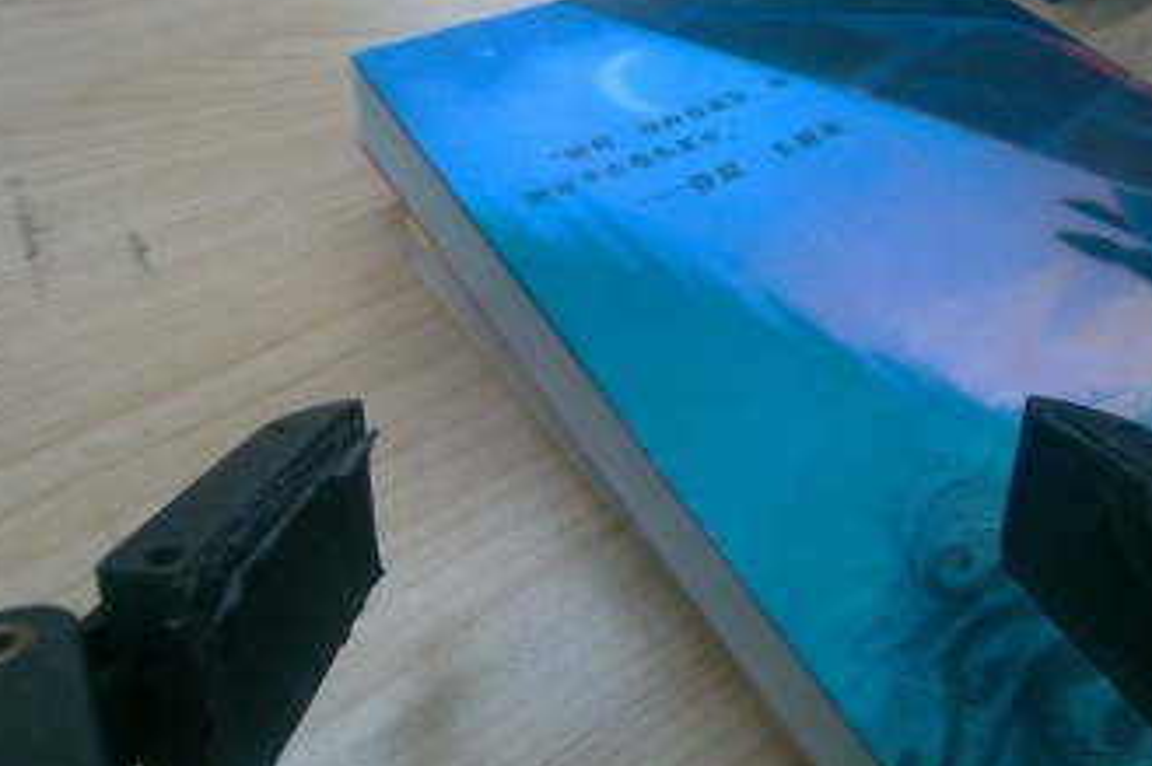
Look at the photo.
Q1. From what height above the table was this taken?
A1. 5.3 inches

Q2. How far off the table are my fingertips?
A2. 1.5 inches

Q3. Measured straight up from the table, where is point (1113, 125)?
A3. 1.4 inches

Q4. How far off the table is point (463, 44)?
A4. 1.4 inches

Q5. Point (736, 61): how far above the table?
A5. 1.4 inches

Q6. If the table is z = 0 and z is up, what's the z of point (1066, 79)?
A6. 1.4 inches

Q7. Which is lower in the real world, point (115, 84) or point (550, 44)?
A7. Point (115, 84)

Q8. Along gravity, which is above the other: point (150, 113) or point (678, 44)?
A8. Point (678, 44)

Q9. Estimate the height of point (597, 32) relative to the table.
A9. 1.4 inches

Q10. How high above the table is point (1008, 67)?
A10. 1.4 inches

